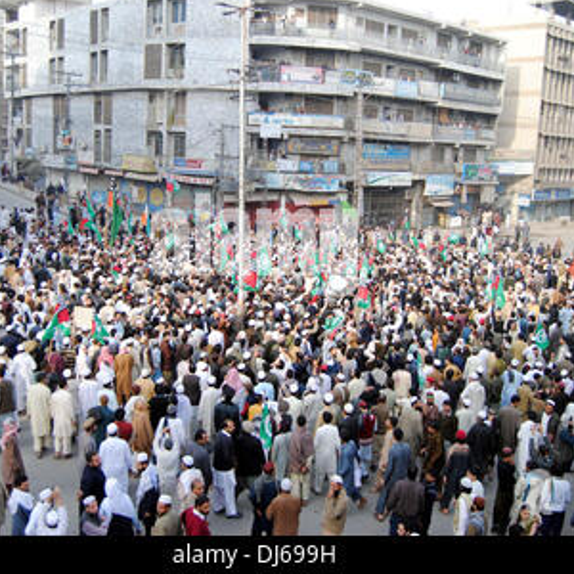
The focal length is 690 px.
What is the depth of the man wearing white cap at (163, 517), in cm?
680.9
